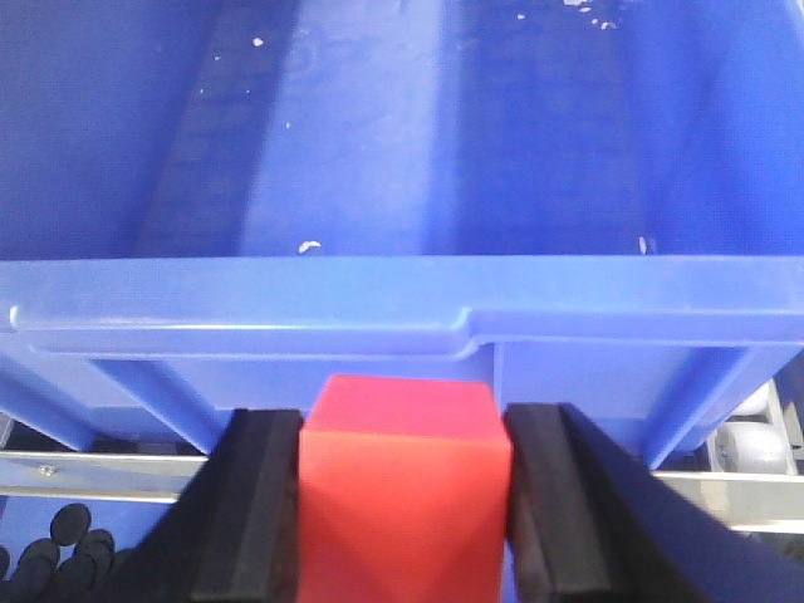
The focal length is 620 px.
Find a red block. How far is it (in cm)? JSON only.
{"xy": [406, 459], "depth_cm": 9.6}
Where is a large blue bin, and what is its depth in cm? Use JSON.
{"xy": [543, 195], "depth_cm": 38.7}
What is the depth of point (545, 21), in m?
0.473
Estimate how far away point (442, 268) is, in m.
0.159
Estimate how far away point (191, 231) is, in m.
0.401
